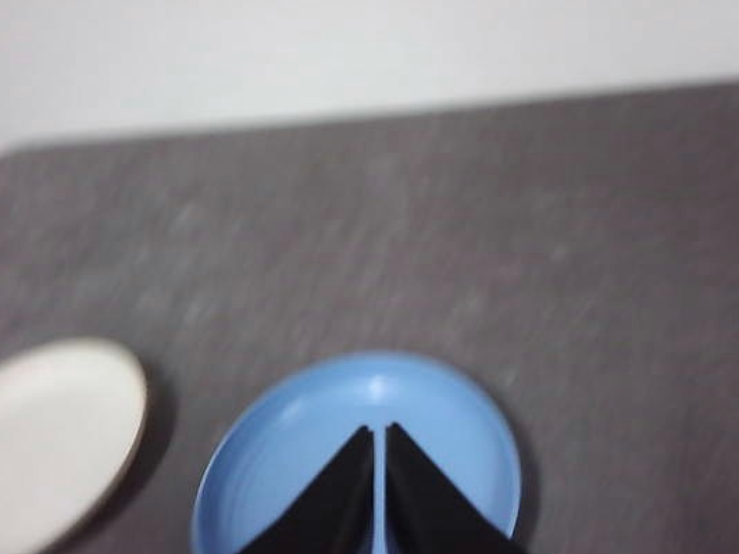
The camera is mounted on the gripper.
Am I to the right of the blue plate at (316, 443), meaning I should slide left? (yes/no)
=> Yes
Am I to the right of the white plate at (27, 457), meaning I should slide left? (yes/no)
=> Yes
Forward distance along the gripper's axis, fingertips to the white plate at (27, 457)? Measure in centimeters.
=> 29.2 centimeters
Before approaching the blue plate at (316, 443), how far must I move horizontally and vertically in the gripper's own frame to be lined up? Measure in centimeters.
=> 4.2 centimeters left, 17.9 centimeters down
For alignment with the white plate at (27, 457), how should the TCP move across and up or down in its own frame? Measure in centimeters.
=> 26.2 centimeters left, 21.2 centimeters down
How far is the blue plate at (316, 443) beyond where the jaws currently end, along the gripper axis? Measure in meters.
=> 0.260 meters
